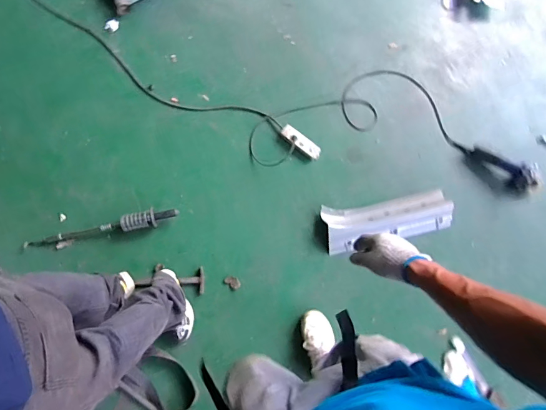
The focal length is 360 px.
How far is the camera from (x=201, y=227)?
139.7 cm

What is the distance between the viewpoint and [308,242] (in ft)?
4.648

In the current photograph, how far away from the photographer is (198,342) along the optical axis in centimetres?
132.6

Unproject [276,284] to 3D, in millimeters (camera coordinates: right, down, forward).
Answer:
(9, 297, 1367)

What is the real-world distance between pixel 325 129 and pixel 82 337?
1.143 m

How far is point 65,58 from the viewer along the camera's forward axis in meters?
1.533

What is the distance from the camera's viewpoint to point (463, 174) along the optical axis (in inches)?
58.94

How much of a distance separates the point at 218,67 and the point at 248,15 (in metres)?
0.256

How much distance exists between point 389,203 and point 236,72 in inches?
32.33

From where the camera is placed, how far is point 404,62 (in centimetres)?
159.0

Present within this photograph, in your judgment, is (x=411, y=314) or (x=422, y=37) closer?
(x=411, y=314)

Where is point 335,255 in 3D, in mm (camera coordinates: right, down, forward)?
(237, 197, 1425)

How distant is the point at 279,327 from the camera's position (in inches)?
52.96

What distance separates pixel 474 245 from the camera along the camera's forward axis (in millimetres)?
1465

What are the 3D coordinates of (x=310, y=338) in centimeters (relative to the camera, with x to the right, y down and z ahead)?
(13.1, 48.0, 132.0)

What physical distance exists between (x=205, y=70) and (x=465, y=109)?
1.094 m

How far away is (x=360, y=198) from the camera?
57.48 inches

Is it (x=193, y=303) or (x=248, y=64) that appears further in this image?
(x=248, y=64)

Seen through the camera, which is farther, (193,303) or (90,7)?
(90,7)

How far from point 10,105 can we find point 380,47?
5.289 ft

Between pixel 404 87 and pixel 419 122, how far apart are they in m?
0.164
